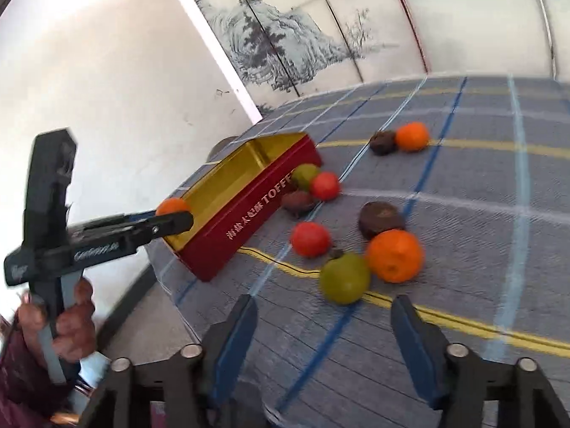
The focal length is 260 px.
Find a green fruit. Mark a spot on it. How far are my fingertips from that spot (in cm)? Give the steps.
Where the fingertips would meet: pixel (325, 303), depth ≈ 12.9 cm
Green fruit: pixel (344, 275), depth ≈ 16.8 cm
Ahead = object depth − fingertip depth = 16.8 − 12.9 = 3.9 cm
Right of the fingertips ≈ 1.3 cm
Down from the fingertips ≈ -0.8 cm
Total distance = √(ahead² + right² + down²) = √(3.9² + 1.3² + (-0.8)²) = 4.2 cm
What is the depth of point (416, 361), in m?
0.078
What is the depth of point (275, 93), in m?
1.612
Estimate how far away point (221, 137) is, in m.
1.794
